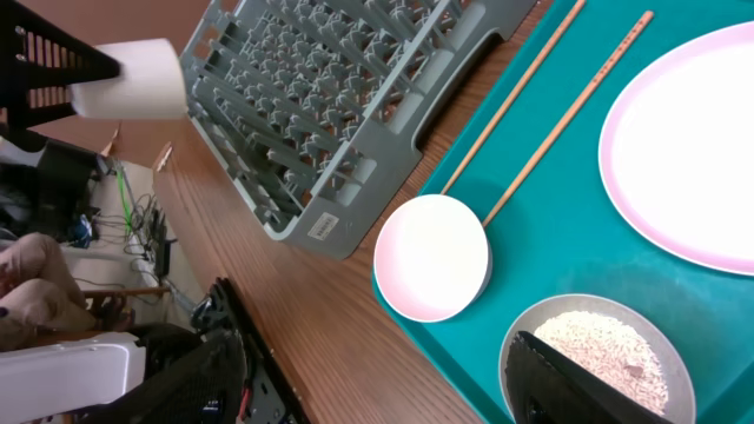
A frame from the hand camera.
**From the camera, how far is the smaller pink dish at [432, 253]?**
The smaller pink dish at [432, 253] is at a depth of 392 millimeters.

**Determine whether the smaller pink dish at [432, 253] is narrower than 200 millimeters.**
Yes.

